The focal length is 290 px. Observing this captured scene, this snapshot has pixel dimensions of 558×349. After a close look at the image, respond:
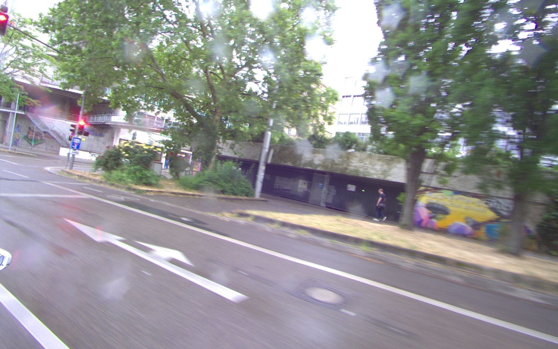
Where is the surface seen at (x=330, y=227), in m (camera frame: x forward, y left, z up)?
(8.74, -1.53, -1.32)

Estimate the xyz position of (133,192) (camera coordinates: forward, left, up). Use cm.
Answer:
(1262, 647, -41)

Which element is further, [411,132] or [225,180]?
[225,180]

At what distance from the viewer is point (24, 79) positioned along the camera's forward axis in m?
33.7

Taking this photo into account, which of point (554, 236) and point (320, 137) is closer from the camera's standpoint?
point (554, 236)

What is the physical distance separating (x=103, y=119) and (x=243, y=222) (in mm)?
37254

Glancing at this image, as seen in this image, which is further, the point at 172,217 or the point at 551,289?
the point at 172,217

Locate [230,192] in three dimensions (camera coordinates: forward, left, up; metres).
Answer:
(16.55, 2.84, -0.54)

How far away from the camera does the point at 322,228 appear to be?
8.37 m

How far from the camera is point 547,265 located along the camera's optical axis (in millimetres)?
7459

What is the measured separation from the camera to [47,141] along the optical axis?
4021cm

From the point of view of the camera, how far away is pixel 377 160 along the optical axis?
60.2ft

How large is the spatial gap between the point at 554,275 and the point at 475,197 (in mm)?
9759

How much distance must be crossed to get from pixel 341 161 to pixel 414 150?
10184mm

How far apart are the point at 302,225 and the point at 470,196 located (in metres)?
11.2

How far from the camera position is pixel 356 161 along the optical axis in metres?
19.3

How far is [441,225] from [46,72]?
49.9 meters

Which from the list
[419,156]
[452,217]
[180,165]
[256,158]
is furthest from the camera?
[256,158]

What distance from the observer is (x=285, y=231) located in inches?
312

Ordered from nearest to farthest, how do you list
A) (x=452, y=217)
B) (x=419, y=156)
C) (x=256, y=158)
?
(x=419, y=156), (x=452, y=217), (x=256, y=158)

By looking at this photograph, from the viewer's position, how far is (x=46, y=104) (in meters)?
58.4

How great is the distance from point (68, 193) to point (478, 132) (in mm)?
12358

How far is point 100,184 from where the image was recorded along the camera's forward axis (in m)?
13.7
